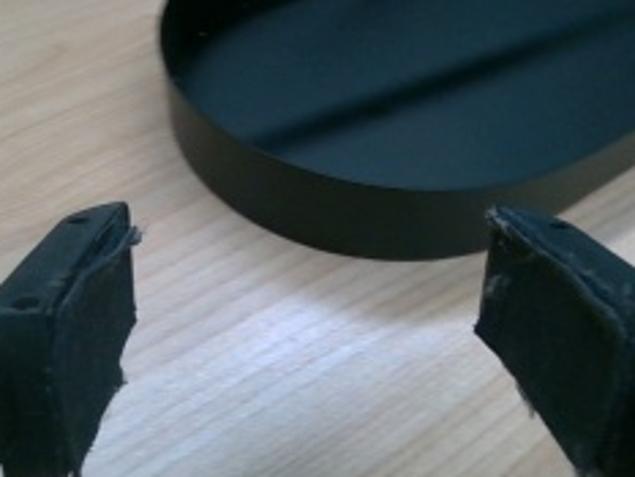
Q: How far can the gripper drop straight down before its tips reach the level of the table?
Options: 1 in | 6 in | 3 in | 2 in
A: 2 in
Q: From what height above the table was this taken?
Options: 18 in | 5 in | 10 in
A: 5 in
